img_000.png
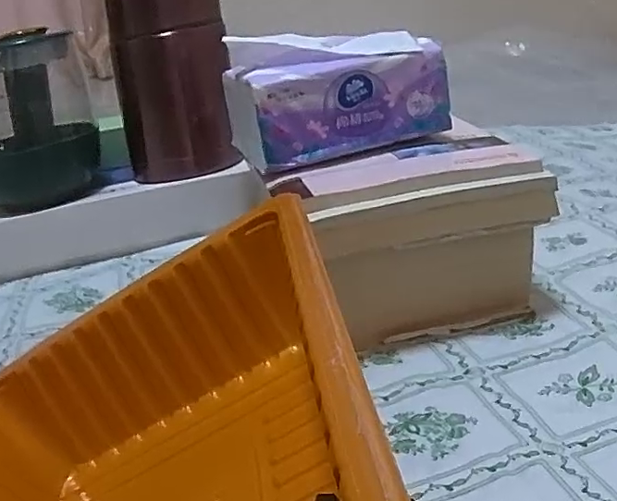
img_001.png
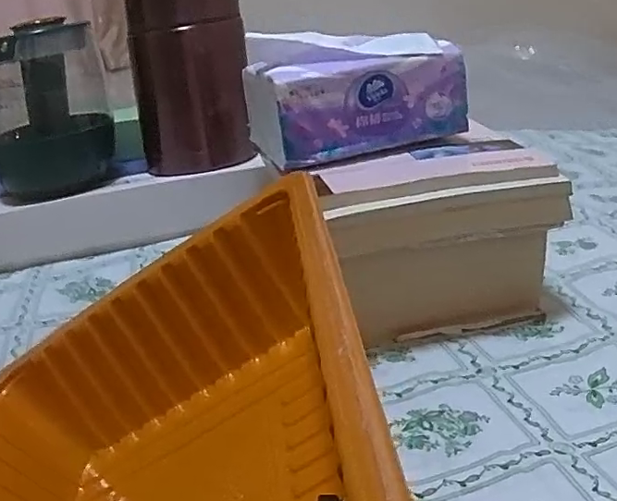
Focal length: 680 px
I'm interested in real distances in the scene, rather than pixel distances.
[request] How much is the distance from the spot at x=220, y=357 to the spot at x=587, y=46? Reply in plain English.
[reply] I get 63.4 inches.
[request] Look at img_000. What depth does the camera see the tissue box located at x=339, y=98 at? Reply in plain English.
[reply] Roughly 17.3 inches.
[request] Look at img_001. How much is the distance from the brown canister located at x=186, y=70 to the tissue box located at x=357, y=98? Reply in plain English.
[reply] roughly 9.5 inches
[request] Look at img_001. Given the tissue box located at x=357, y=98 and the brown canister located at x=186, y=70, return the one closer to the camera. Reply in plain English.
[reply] It's the tissue box.
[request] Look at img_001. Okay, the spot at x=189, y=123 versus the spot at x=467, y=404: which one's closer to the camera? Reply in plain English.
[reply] Going with the spot at x=467, y=404.
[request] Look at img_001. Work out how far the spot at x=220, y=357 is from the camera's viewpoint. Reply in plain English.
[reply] Depth: 13.5 inches.
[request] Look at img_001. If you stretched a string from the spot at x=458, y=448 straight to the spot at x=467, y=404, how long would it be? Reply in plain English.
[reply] Estimated: 1.6 inches.
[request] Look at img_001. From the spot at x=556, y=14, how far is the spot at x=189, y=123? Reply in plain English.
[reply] Somewhere around 51.3 inches.
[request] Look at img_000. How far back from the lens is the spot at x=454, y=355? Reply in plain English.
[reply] Somewhere near 16.5 inches.
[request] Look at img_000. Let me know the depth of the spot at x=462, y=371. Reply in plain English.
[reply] That's 15.9 inches.
